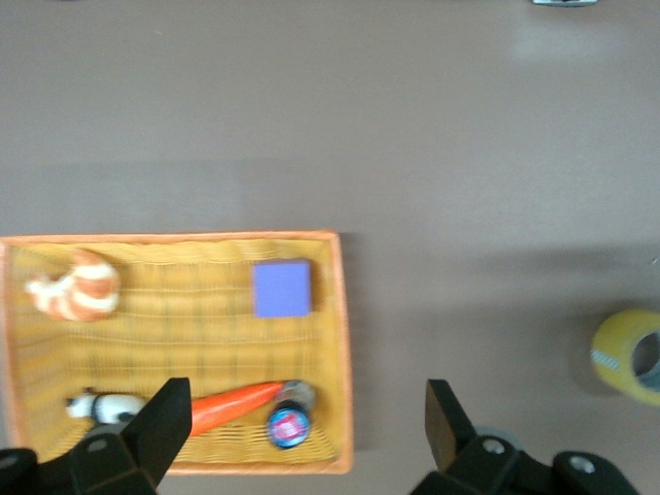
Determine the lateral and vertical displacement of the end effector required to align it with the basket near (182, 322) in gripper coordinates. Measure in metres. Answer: Left by 0.186 m, down by 0.060 m.
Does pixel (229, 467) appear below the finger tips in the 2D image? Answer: Yes.
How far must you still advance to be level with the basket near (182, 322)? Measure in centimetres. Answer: 34.8 cm.
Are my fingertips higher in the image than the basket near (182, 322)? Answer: No.
